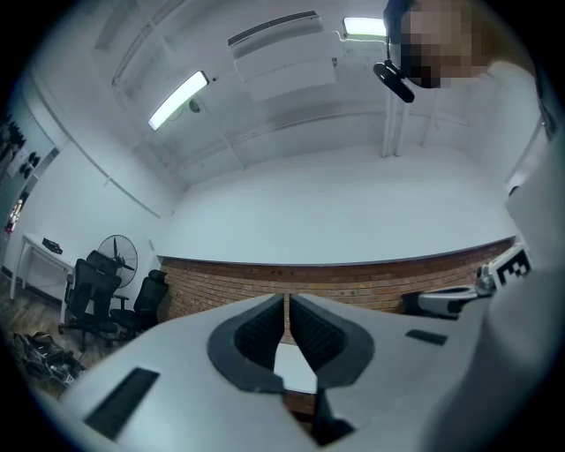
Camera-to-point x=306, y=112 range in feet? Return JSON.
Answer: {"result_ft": 4.8}
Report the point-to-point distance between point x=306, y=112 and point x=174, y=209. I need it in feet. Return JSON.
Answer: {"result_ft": 10.2}
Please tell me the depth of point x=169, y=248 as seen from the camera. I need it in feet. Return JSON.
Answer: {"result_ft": 6.0}
